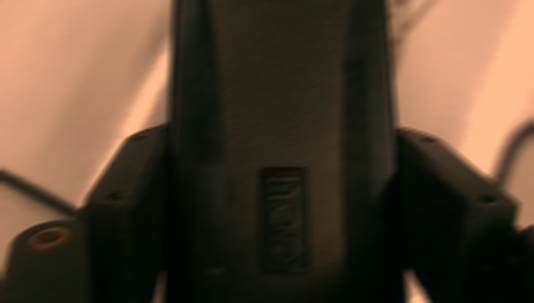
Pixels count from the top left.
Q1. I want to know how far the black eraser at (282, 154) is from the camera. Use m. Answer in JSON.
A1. {"value_m": 0.082}

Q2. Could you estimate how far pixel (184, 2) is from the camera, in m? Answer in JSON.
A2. {"value_m": 0.087}

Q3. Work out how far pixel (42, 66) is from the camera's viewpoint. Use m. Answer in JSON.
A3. {"value_m": 0.129}

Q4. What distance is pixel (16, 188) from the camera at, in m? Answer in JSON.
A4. {"value_m": 0.125}

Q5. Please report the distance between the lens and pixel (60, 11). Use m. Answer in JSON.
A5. {"value_m": 0.132}

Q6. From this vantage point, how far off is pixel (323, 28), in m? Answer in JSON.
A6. {"value_m": 0.087}

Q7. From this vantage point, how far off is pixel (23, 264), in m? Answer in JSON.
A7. {"value_m": 0.057}

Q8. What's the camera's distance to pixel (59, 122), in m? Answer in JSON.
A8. {"value_m": 0.127}

